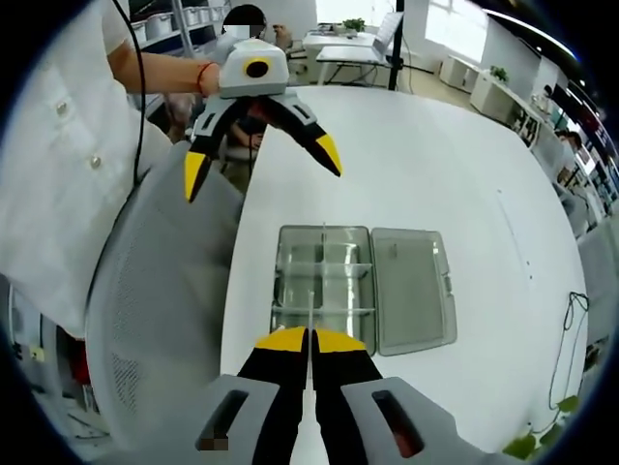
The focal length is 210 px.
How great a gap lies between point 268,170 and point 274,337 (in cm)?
34.3

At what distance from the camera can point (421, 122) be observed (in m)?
0.464

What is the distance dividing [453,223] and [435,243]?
0.311ft

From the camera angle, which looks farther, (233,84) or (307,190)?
(307,190)

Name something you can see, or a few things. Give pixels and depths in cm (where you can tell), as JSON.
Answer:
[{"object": "box", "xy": [324, 276], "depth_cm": 27.4}, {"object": "divider", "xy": [309, 312]}, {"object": "grey chair", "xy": [165, 321], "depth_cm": 19.3}]

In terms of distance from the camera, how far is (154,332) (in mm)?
172

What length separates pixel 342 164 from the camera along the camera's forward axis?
0.377 meters

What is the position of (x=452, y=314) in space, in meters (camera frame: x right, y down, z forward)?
(0.186, 0.101, 0.207)

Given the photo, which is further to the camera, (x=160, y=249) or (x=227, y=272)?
(x=227, y=272)

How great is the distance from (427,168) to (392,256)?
253 millimetres

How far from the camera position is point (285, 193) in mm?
348

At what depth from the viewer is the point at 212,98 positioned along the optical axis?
177 millimetres

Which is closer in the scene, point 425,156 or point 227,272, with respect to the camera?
point 227,272

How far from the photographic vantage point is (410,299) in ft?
0.755

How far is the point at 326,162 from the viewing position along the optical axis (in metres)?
0.214

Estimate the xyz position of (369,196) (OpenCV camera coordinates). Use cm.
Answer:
(10.3, -7.0, 33.6)

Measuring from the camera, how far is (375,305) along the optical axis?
21.1 cm

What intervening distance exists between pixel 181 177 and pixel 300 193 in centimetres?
19.6
